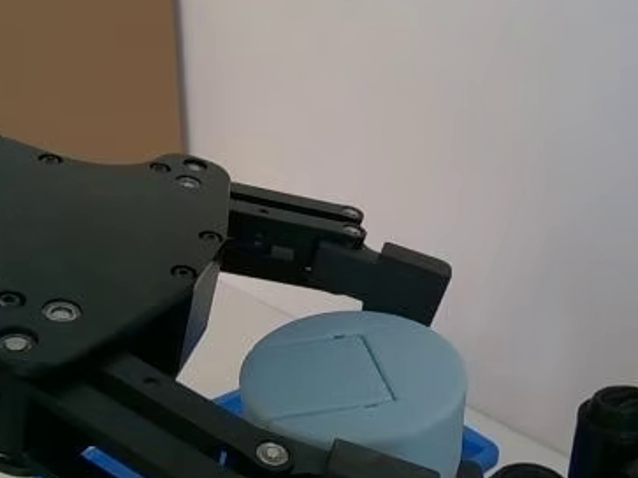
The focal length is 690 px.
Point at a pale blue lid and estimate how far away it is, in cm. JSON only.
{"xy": [377, 382], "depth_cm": 13.8}
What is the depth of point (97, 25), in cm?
74.6
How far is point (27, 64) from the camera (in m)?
0.71
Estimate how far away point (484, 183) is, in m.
0.55
